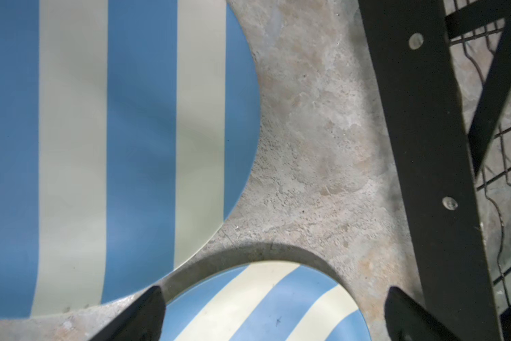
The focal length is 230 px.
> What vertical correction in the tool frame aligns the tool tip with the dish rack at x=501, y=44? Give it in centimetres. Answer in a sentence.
From the hand camera's perspective, the dish rack at x=501, y=44 is offset from the gripper centerline by 8.6 cm up.
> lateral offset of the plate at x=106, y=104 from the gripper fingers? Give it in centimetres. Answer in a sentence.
Relative to the jaws, the side-to-side position of the plate at x=106, y=104 is 9.3 cm to the left.
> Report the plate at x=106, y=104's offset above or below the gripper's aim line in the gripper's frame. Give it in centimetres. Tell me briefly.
Go 5.8 cm up.
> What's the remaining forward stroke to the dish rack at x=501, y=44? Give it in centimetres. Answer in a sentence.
Only counting the approach direction, the dish rack at x=501, y=44 is forward of the fingertip plane by 5.7 cm.
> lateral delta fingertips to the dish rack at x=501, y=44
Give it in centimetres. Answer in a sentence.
Measured sideways from the fingers, the position of the dish rack at x=501, y=44 is 10.6 cm to the right.
